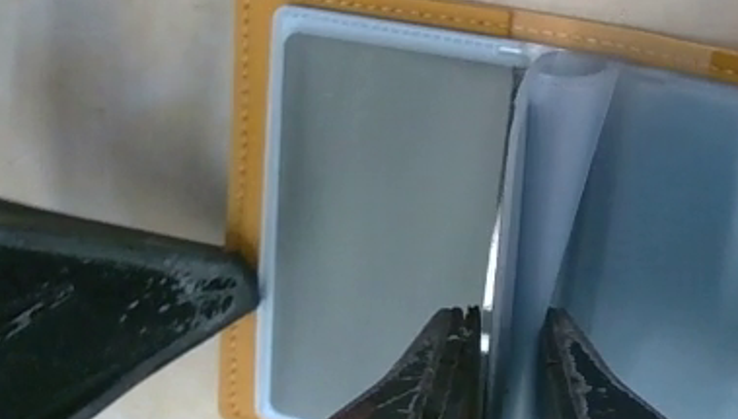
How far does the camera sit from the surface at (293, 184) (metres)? About 0.186m.
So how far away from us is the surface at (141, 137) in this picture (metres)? Depth: 0.215m.
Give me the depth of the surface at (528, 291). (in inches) 5.9in from the camera.
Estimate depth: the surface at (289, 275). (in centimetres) The depth is 19.1cm.
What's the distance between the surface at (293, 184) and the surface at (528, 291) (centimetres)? Roughly 6.0cm in a straight line.
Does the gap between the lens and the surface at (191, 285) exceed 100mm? yes
